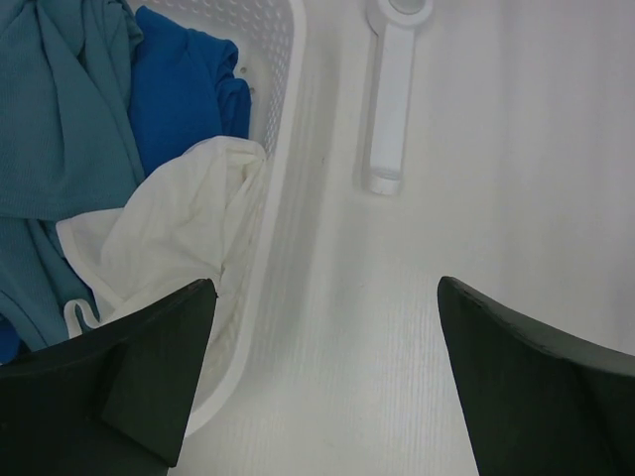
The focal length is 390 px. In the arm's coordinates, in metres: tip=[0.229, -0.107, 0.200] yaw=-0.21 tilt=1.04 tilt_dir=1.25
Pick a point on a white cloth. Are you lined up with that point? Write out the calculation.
White cloth: pixel (184, 228)
Spot straight below the gripper: (288, 295)
Error right in the picture ≈ -0.078 m
Error up in the picture ≈ 0.046 m
Picture right, in the arm's axes = (cos(yaw), sin(yaw)) = (cos(-0.21), sin(-0.21)) = (0.978, -0.208)
Picture up, in the arm's axes = (-sin(yaw), cos(yaw)) = (0.208, 0.978)
Move = error right × picture right + error up × picture up = -0.078 × (0.978, -0.208) + 0.046 × (0.208, 0.978) = (-0.067, 0.061) m
New position = tip + move = (0.229, -0.107) + (-0.067, 0.061) = (0.162, -0.046) m
Length of the move = √((-0.067)² + 0.061²) = 0.091 m
Lined up (within 0.02 m)? 0.091 ≥ 0.02, so no
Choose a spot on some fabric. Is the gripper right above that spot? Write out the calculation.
Fabric: pixel (189, 99)
Spot straight below the gripper: (288, 295)
Error right in the picture ≈ -0.082 m
Error up in the picture ≈ 0.147 m
Picture right, in the arm's axes = (cos(yaw), sin(yaw)) = (cos(-0.21), sin(-0.21)) = (0.978, -0.208)
Picture up, in the arm's axes = (-sin(yaw), cos(yaw)) = (0.208, 0.978)
Move = error right × picture right + error up × picture up = -0.082 × (0.978, -0.208) + 0.147 × (0.208, 0.978) = (-0.050, 0.161) m
New position = tip + move = (0.229, -0.107) + (-0.050, 0.161) = (0.179, 0.054) m
Length of the move = √((-0.050)² + 0.161²) = 0.169 m
Lined up (within 0.02 m)? 0.169 ≥ 0.02, so no
